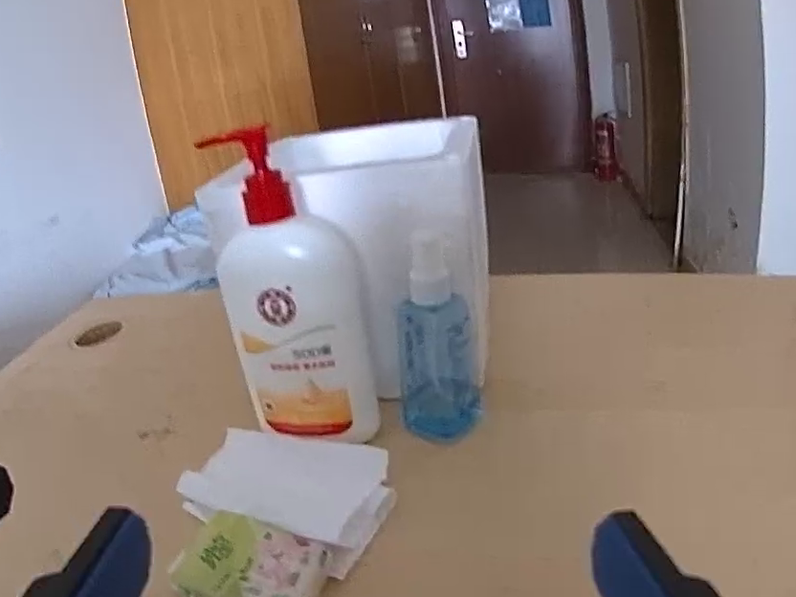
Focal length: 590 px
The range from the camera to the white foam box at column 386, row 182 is 32.5 cm.
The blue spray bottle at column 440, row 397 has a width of 4.3 cm.
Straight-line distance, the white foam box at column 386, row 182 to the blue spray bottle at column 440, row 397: 13.0 cm.
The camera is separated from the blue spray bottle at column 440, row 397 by 34.7 cm.
